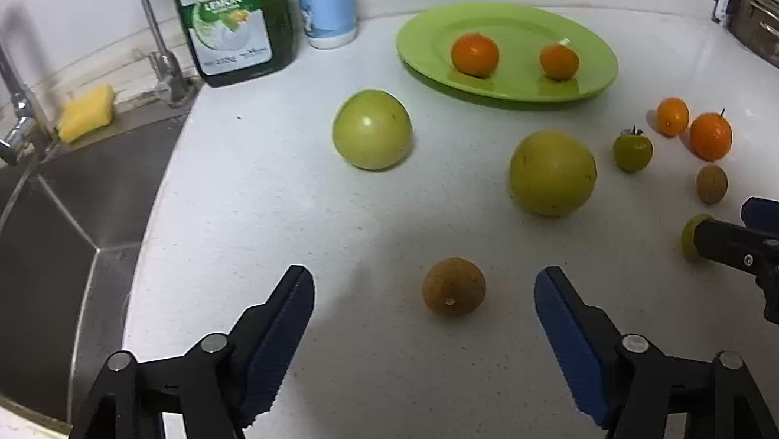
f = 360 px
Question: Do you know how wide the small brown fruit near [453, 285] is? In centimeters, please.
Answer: The width of the small brown fruit near [453, 285] is 2.9 centimeters.

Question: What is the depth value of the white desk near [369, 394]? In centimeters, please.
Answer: The camera sees the white desk near [369, 394] at a depth of 13.9 centimeters.

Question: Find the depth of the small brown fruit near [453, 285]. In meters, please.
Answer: The range from the camera to the small brown fruit near [453, 285] is 0.153 meters.

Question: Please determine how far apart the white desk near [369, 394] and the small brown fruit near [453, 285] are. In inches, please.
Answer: Taking depth into account, the white desk near [369, 394] and the small brown fruit near [453, 285] are 2.5 inches apart.

